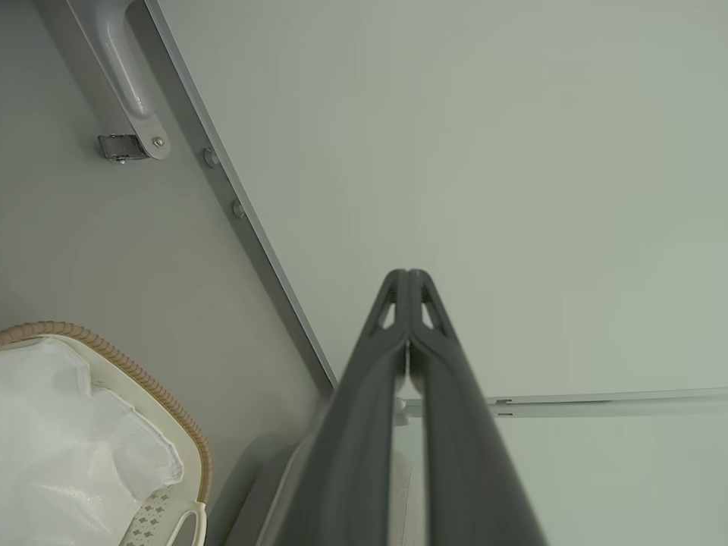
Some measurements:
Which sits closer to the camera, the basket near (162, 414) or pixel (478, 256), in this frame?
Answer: I'd say the basket near (162, 414).
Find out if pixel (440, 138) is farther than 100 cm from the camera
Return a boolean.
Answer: False
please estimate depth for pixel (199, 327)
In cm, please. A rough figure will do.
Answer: Somewhere near 66 cm.
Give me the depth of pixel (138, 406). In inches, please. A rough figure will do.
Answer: The camera is 16 in from pixel (138, 406).
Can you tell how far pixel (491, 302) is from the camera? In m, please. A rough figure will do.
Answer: The depth is 0.69 m.
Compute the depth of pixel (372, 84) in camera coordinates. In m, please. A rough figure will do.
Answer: 0.53 m, roughly.
